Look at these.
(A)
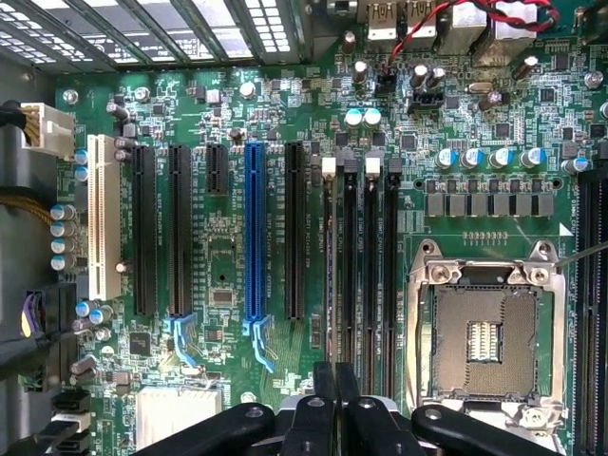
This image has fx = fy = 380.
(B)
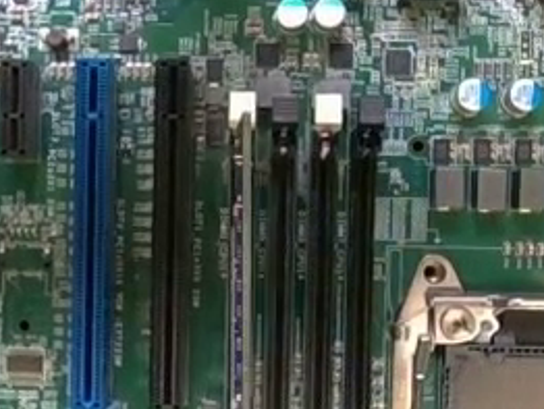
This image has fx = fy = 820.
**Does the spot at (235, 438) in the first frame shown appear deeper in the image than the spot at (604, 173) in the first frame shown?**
no

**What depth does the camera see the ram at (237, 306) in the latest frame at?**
about 0.211 meters

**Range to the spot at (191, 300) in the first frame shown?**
about 0.203 meters

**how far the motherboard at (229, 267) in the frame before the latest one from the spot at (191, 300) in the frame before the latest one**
about 0.028 meters

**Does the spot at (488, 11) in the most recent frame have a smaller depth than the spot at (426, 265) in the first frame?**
no

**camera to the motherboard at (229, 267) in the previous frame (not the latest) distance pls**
about 0.201 meters

